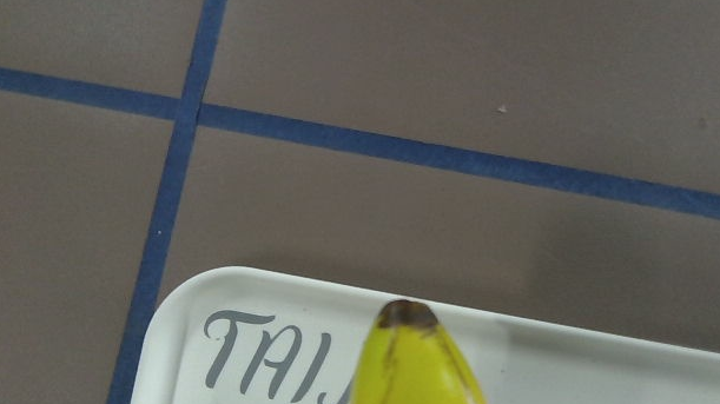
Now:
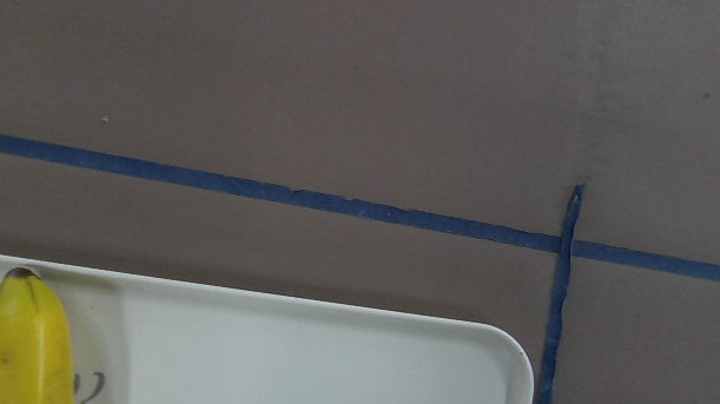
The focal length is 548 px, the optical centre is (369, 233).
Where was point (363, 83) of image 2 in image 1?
out of view
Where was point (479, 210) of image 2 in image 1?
out of view
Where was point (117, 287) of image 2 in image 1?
[537, 344]
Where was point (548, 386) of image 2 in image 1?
out of view
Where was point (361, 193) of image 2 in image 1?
out of view
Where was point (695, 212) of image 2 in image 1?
out of view
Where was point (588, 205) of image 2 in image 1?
out of view
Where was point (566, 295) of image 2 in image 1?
out of view
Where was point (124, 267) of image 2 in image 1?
[541, 316]
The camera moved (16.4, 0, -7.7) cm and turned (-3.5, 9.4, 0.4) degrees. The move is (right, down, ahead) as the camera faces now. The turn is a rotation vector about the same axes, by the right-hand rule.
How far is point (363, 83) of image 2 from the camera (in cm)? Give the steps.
Match in image 1: out of view, so can't triangulate
Depth by eye: about 32.2 cm
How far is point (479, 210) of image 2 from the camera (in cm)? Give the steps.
Match in image 1: out of view, so can't triangulate
Depth by eye: about 32.6 cm
